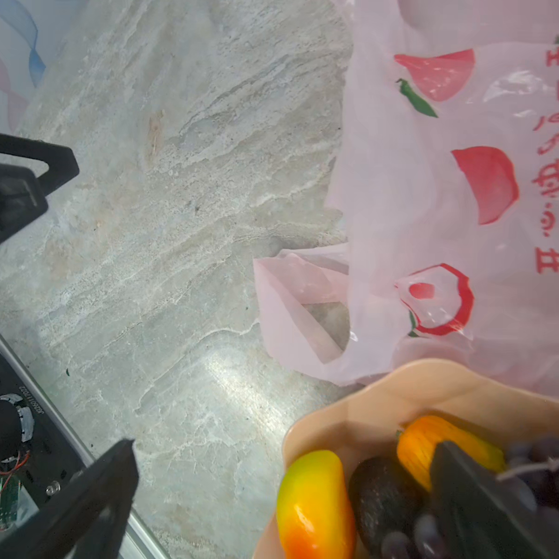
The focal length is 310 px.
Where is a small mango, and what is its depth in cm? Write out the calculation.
Location: (316, 521)
Edge pixels: (277, 508), (350, 503)
Span in pixels = sqrt((350 - 277)**2 + (508 - 503)**2) = 73 px
True span ~ 4.5 cm
Depth = focal length * true span / span in pixels = 310 * 4.5 / 73 = 19.1 cm
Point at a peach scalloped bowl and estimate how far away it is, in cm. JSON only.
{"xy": [434, 387], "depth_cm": 20.4}
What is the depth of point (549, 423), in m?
0.182
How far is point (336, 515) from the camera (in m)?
0.187
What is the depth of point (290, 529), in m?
0.190
